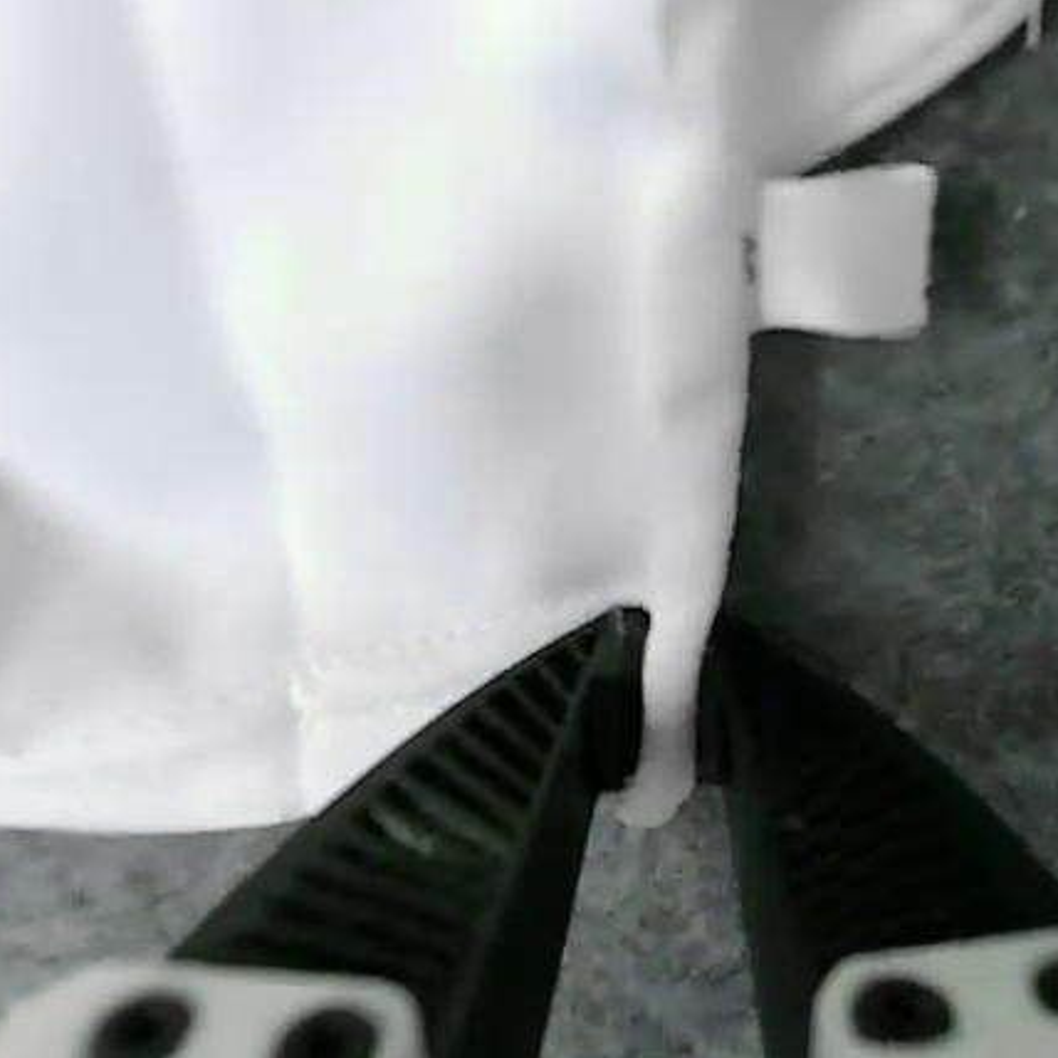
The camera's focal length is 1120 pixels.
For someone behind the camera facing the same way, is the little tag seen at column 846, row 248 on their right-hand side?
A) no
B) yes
B
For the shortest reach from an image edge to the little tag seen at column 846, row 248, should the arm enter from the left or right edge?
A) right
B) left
A
